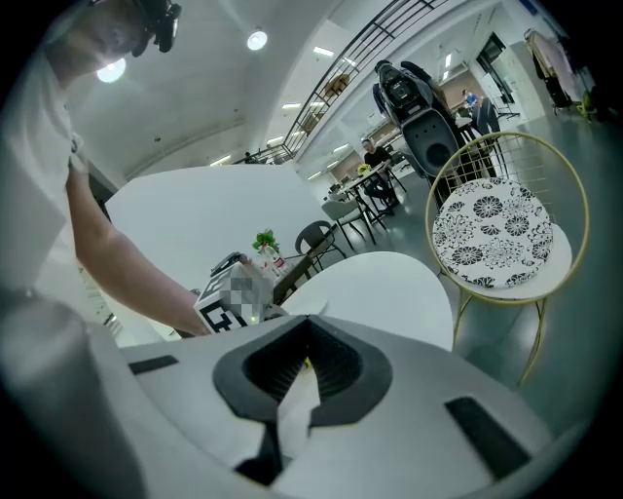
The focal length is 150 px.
[request] Give the 3D distance separating the surface at (356, 221) and the surface at (246, 137). Reply in plain English.
[reply] Measured point to point, the surface at (356, 221) and the surface at (246, 137) are 6.28m apart.
[request] How far does the camera sit from the surface at (429, 341)? Reply in plain English.
[reply] The picture puts the surface at (429, 341) at a depth of 0.14m.
[request] How much further away from here is the surface at (262, 226) than the surface at (324, 365)? Reply in plain English.
[reply] The front-to-back separation from the surface at (324, 365) back to the surface at (262, 226) is 2.75m.
[request] Is it the case that the surface at (189, 215) is closer to the camera than the surface at (308, 130)? Answer yes or no.
[reply] Yes
[request] For this image, determine the depth of the surface at (246, 137). Reply in plain English.
[reply] Relative to the camera, the surface at (246, 137) sits at a depth of 5.41m.
[request] Quick one: depth of the surface at (356, 221)? Reply in plain English.
[reply] From the lens, the surface at (356, 221) is about 3.08m away.
[request] Can you measure the surface at (324, 365) to the surface at (429, 341)? Reply in plain English.
[reply] The distance of the surface at (324, 365) from the surface at (429, 341) is about 0.17m.
